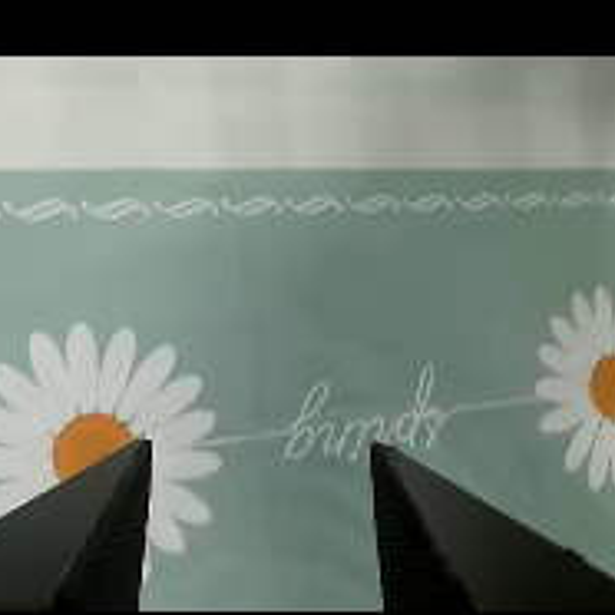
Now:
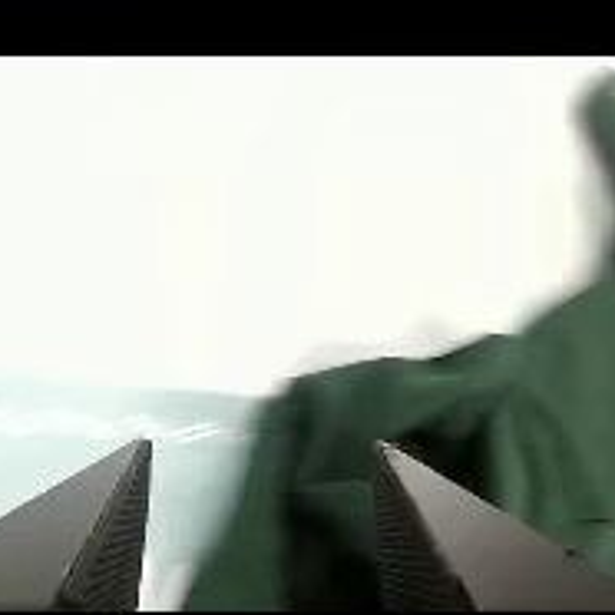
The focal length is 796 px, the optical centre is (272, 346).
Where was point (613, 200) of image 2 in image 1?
out of view
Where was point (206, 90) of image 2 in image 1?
out of view
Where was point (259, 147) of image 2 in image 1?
out of view
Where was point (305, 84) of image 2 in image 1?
out of view
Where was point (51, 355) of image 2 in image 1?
out of view
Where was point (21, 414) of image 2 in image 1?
out of view
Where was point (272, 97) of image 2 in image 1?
out of view
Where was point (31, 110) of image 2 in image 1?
out of view
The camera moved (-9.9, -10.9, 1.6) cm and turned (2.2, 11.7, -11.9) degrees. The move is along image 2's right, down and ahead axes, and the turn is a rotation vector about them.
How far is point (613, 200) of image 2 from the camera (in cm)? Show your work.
Same point in image 1: out of view, so can't triangulate
Depth ~ 51.7 cm
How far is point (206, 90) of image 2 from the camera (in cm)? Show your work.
Same point in image 1: out of view, so can't triangulate
Depth ~ 35.3 cm
